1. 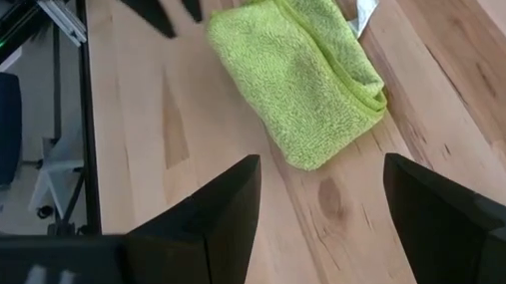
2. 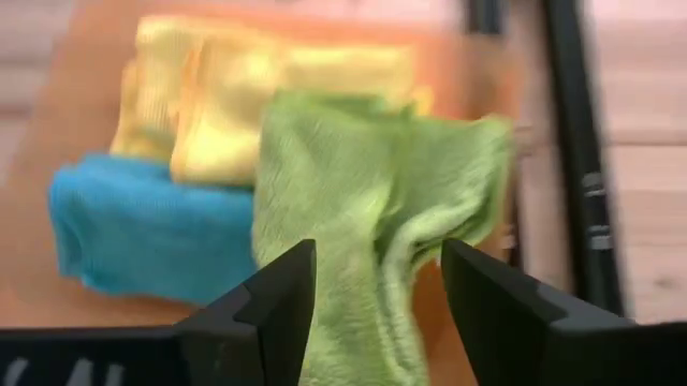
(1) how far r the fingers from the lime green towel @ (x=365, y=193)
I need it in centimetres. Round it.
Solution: 5
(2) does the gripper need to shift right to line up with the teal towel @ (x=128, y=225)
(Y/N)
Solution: N.
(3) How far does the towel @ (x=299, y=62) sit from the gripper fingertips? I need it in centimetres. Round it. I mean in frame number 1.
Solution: 13
